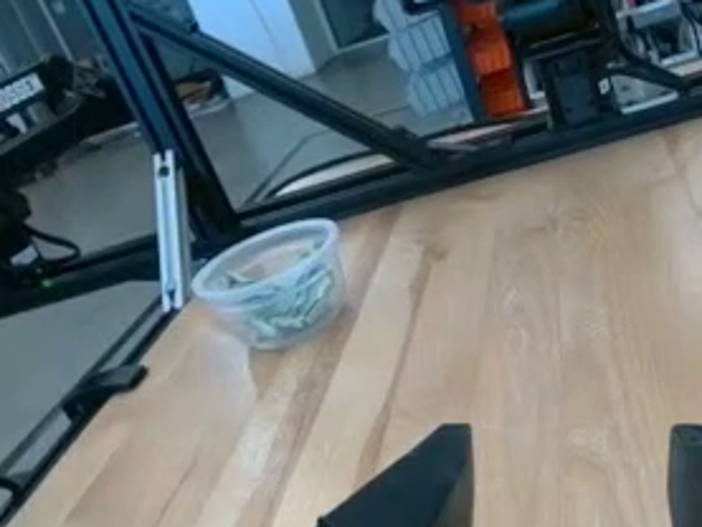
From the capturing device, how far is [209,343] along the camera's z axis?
0.625 m

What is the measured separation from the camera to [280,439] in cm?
45.5

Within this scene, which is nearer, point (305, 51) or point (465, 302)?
point (465, 302)

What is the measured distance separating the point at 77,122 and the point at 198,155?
13.8 cm

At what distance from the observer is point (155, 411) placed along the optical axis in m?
0.553

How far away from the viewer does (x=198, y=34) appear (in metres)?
0.750

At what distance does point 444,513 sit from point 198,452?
421mm

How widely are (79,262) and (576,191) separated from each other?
52.8 centimetres

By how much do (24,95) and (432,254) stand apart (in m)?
0.485

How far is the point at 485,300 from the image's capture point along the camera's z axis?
0.512 m

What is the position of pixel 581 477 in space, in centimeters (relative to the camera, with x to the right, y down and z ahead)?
(9.6, 8.9, 32.7)

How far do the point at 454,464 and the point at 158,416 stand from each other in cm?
47.9

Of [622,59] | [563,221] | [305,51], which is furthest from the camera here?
[305,51]

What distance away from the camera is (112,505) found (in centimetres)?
46.2

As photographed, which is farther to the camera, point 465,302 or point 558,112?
point 558,112

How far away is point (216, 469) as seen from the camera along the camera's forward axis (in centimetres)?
45.4

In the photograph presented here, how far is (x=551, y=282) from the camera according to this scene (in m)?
0.499

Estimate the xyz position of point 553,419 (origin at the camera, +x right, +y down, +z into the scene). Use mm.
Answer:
(95, 73, 371)

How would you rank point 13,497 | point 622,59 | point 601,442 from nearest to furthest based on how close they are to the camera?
point 601,442 < point 13,497 < point 622,59

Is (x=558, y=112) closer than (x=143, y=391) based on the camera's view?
No

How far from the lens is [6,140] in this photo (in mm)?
892

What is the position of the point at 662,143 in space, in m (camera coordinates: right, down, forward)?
(0.255, -0.099, 0.647)

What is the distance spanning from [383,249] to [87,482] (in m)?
0.279
